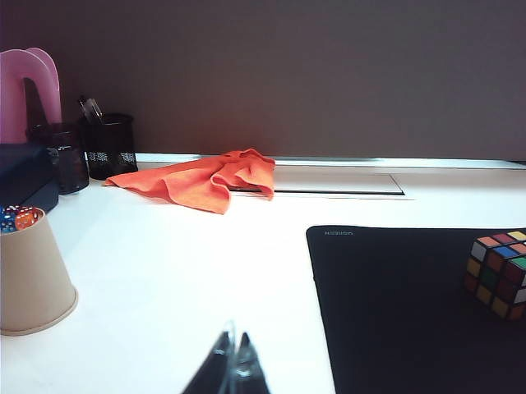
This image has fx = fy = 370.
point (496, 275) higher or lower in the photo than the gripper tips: Higher.
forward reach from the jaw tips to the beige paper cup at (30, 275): 18.3 cm.
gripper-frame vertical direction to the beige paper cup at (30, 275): Down.
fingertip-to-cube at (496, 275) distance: 33.4 cm.
